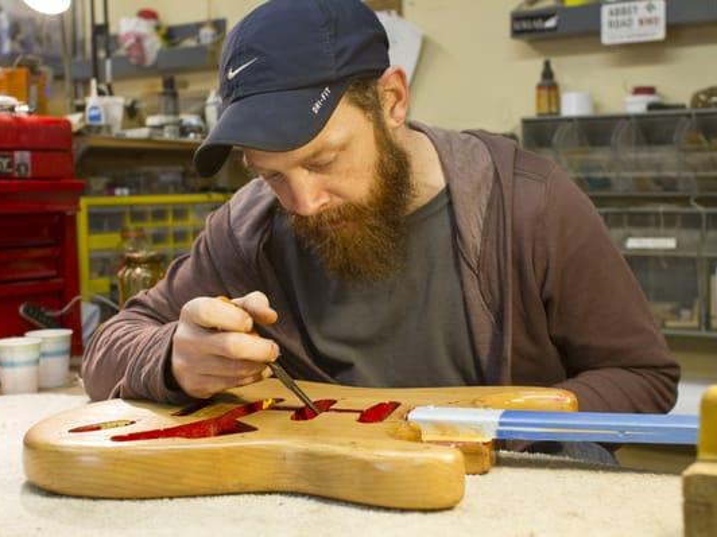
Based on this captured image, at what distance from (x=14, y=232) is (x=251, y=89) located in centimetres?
77

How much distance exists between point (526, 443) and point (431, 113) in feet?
6.73

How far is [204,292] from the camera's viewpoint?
53.9 inches

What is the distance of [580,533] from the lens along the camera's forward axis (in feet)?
2.46

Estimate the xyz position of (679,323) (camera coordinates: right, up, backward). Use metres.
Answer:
(0.86, -0.15, -2.44)

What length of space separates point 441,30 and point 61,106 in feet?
3.97

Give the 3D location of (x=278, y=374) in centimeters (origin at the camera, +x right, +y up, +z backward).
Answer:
(-9, -12, -105)

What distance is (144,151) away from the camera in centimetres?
241

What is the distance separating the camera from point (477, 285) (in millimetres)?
1226

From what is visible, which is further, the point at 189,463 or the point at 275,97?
the point at 275,97

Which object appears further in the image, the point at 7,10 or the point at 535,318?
the point at 7,10

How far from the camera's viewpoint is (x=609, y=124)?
2.56 meters

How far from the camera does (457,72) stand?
9.63 ft

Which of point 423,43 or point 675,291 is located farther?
point 423,43

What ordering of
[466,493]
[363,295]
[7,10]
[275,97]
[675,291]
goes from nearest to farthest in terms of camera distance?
1. [466,493]
2. [275,97]
3. [363,295]
4. [675,291]
5. [7,10]

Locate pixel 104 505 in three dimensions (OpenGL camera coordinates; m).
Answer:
(-0.24, -0.23, -0.87)

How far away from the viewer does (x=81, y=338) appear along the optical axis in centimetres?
179

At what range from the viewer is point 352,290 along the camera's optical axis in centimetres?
131

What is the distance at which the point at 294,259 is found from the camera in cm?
134

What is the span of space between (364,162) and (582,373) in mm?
405

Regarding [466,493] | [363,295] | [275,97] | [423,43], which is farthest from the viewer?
[423,43]

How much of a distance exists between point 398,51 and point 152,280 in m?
1.49

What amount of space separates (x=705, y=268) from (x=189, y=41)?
2063 mm
